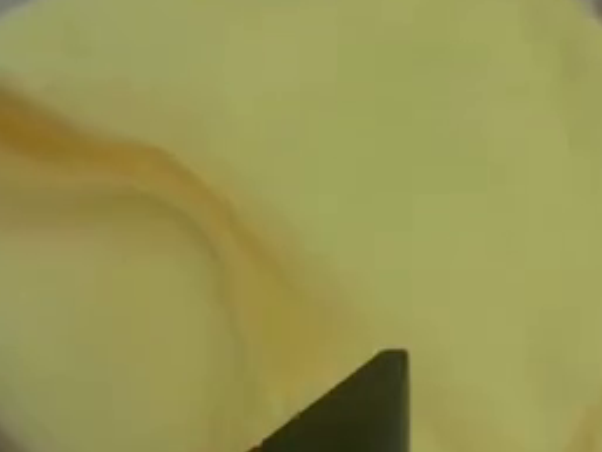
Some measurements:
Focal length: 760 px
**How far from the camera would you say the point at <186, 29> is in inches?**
8.9 inches from the camera.

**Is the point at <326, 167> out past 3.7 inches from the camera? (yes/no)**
Yes

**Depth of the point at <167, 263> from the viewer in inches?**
7.8 inches from the camera.

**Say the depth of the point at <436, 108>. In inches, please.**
Close to 9.5 inches.

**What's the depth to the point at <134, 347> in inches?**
About 7.4 inches from the camera.

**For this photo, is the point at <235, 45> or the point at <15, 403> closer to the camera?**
Should be the point at <15, 403>.

